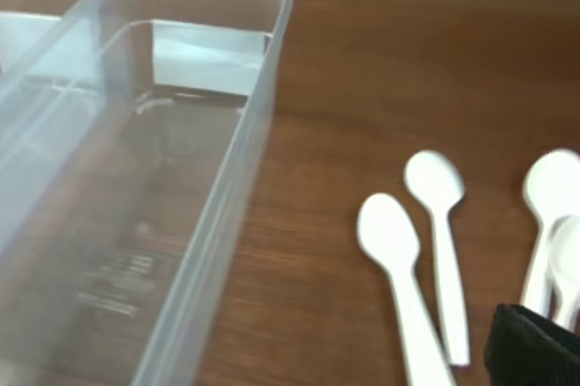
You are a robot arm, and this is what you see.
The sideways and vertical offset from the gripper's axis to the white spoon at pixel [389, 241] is 9.3 cm right and 11.8 cm down.
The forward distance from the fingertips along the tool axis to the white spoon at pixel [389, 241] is 18.8 cm.
